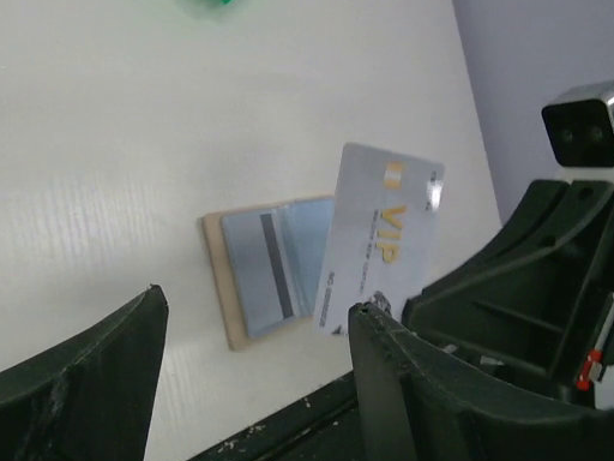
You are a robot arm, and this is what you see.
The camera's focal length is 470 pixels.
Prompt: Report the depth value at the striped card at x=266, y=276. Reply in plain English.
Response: About 36.8 centimetres from the camera.

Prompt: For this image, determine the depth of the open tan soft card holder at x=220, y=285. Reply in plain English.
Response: That's 33.9 centimetres.

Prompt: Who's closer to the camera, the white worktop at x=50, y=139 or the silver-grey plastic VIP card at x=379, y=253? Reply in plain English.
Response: I'd say the silver-grey plastic VIP card.

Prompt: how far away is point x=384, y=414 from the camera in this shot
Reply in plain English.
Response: Close to 10.5 centimetres.

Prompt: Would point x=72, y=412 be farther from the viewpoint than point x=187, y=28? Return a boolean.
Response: false

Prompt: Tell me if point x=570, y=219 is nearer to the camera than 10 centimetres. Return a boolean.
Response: false

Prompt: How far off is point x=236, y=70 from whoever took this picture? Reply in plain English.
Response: Estimated at 39.5 centimetres.

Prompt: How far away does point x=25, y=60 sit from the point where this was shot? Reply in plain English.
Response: Looks like 27.1 centimetres.

